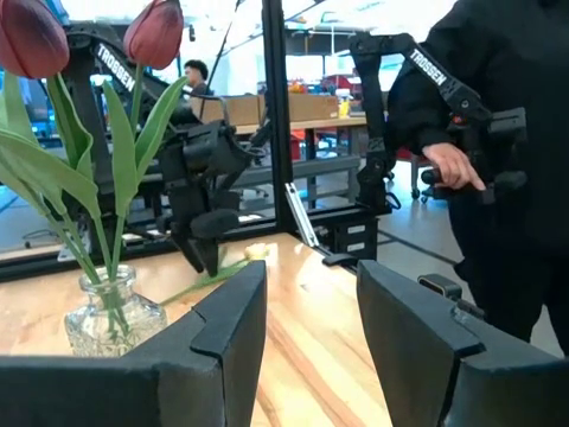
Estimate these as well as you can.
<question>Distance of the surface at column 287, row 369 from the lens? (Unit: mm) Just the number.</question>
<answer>390</answer>
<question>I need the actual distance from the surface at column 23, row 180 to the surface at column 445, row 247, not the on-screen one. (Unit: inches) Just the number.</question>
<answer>123.1</answer>
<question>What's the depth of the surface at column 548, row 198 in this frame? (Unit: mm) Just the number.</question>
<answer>731</answer>
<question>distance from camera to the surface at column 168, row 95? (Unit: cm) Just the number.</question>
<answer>28.5</answer>
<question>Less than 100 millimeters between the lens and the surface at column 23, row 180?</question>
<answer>no</answer>
